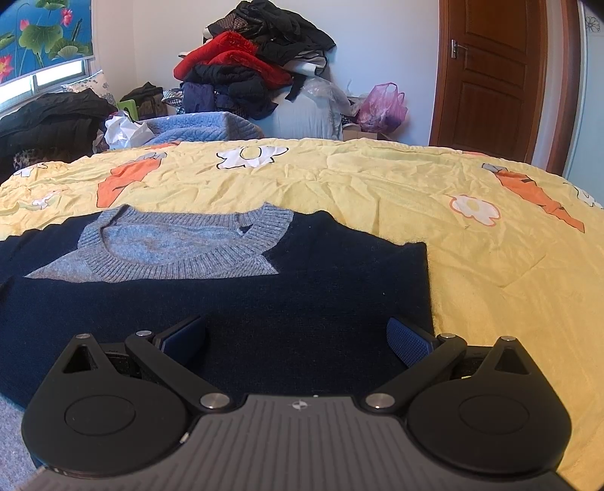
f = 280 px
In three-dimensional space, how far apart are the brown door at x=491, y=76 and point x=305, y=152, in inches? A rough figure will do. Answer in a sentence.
The straight-line distance between the brown door at x=491, y=76 and point x=305, y=152 is 79 in.
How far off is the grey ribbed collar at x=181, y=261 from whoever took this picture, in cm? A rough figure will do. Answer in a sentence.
The grey ribbed collar at x=181, y=261 is at a depth of 19 cm.
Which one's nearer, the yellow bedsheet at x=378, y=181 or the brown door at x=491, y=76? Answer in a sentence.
Of the brown door at x=491, y=76 and the yellow bedsheet at x=378, y=181, the one nearer the lens is the yellow bedsheet.
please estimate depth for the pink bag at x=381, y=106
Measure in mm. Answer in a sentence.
The pink bag at x=381, y=106 has a depth from the camera of 1510 mm.
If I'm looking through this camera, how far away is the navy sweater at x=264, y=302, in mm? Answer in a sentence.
The navy sweater at x=264, y=302 lies at roughly 153 mm from the camera.
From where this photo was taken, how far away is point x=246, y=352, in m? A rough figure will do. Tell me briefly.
The distance from the camera to point x=246, y=352 is 0.13 m.
